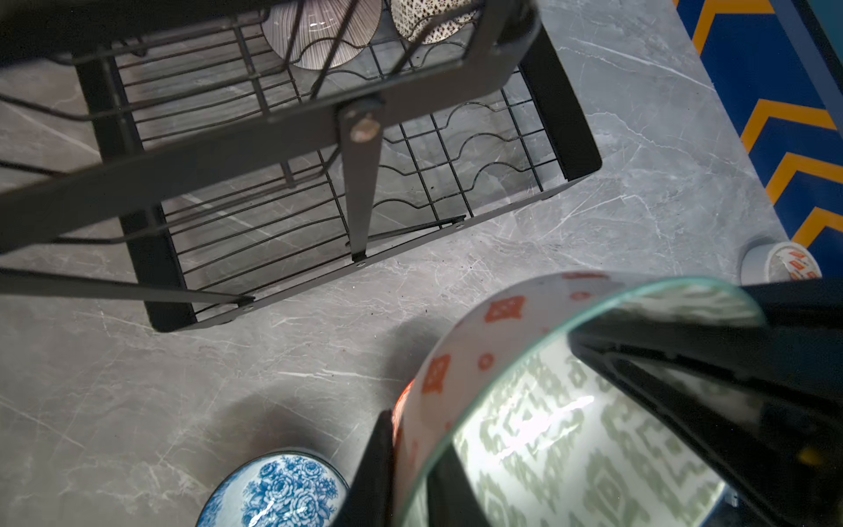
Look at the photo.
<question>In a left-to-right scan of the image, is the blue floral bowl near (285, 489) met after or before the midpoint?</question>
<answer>Before</answer>
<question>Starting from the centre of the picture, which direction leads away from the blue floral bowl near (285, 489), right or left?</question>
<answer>Right</answer>
